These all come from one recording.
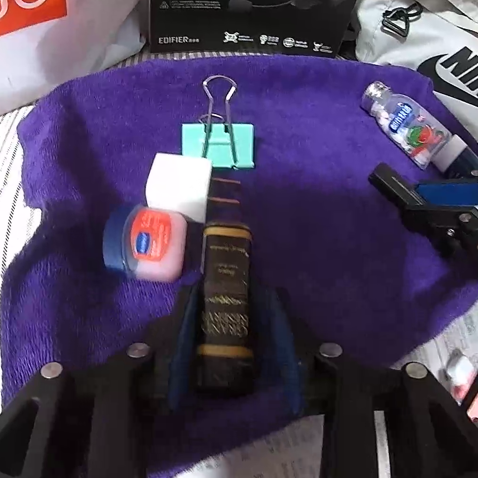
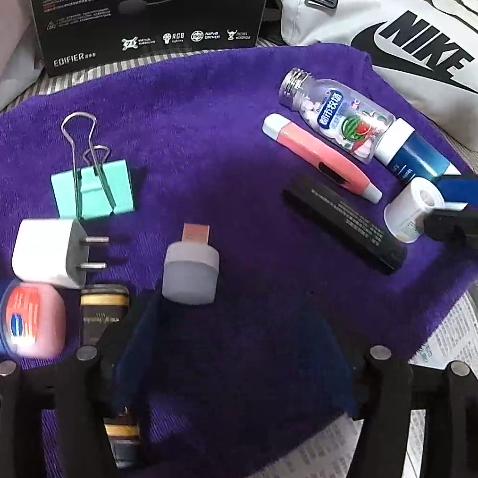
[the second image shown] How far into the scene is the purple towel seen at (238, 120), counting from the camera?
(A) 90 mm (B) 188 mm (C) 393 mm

B

